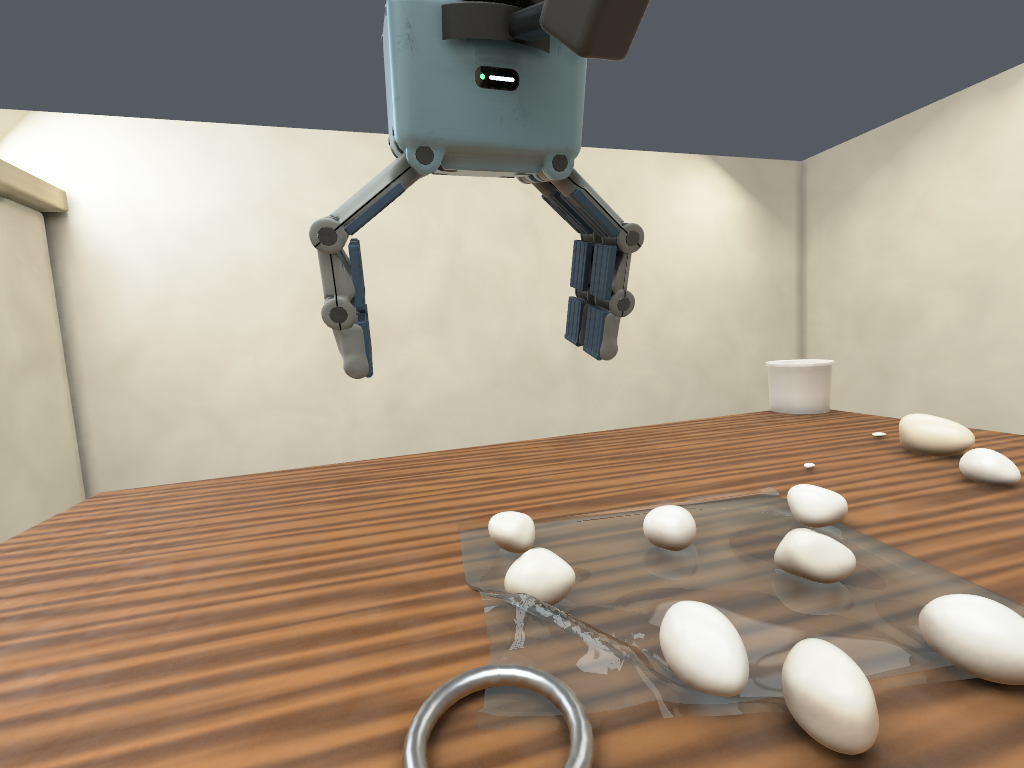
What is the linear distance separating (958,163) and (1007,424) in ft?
3.58

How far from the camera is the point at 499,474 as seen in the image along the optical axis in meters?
0.85

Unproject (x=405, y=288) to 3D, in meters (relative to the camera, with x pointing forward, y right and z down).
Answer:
(2.040, -0.474, -0.425)

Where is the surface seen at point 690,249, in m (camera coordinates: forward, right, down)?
(2.436, 0.948, -0.714)

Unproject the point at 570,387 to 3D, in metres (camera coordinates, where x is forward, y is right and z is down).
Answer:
(2.300, 0.293, 0.018)

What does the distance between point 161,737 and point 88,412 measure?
6.569 ft

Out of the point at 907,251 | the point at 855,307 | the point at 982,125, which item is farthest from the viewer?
the point at 855,307

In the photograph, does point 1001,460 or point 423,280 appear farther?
point 423,280

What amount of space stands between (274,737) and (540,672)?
17.6 cm

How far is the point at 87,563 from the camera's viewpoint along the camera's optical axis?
0.57 meters

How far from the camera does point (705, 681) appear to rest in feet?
0.96

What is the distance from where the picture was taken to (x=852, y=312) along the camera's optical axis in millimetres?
2391

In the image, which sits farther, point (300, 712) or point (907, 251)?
point (907, 251)

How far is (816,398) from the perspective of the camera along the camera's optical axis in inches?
48.48

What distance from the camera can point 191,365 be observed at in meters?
1.83

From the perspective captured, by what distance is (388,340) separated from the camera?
2036mm

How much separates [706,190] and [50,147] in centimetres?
281.5

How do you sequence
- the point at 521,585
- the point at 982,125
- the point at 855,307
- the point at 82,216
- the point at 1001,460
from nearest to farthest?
the point at 521,585 < the point at 1001,460 < the point at 82,216 < the point at 982,125 < the point at 855,307

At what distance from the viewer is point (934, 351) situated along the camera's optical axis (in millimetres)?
2053

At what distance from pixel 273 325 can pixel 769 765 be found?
2049mm

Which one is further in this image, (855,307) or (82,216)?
(855,307)

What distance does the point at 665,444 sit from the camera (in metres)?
1.00

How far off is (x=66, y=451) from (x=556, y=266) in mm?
2087
